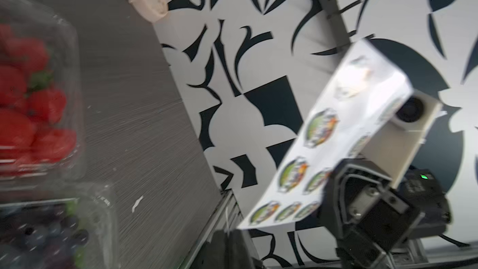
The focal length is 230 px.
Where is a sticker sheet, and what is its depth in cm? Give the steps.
Pixel: (368, 88)
Opposite edges: (284, 223), (387, 59)
Size in pixels = √((387 − 284)² + (223 − 59)²) = 194 px
Real size ≈ 11.3 cm
Depth = focal length × real size ÷ size in pixels = 230 × 11.3 ÷ 194 = 13.4 cm
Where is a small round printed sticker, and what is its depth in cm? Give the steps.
Pixel: (293, 208)
Opposite edges: (274, 220), (301, 203)
Size in pixels = √((301 − 274)² + (220 − 203)²) = 32 px
Real size ≈ 2.1 cm
Depth = focal length × real size ÷ size in pixels = 230 × 2.1 ÷ 32 = 15.1 cm
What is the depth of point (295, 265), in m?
0.740
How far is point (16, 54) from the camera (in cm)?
26.1
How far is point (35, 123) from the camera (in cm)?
26.4
